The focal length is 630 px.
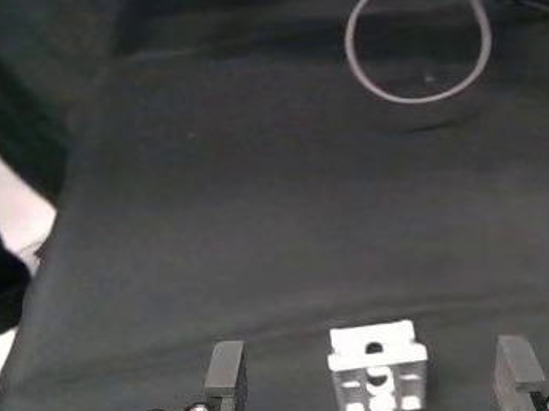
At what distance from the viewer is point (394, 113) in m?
0.391

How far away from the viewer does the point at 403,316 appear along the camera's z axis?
29.1 centimetres

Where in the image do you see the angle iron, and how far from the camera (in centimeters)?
[376, 370], 23.2 centimeters

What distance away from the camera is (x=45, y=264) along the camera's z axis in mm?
347

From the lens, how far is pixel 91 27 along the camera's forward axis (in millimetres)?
934

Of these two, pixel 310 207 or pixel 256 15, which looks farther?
pixel 256 15

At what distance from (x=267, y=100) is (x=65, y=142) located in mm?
741

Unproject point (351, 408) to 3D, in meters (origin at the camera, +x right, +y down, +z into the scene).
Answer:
(0.031, 0.080, 0.256)

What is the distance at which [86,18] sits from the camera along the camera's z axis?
0.921 m

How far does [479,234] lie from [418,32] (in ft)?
0.639

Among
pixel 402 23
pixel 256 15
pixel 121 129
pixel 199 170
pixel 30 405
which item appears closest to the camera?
pixel 30 405

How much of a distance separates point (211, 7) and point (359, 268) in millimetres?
303

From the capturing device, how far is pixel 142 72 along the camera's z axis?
1.524 ft

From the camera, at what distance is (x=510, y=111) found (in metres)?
0.376

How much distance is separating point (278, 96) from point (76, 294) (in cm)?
18.1

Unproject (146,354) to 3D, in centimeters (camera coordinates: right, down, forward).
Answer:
(-5.8, 6.7, 29.9)

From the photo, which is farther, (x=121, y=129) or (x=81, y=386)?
(x=121, y=129)

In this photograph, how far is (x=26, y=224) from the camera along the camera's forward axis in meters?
1.374
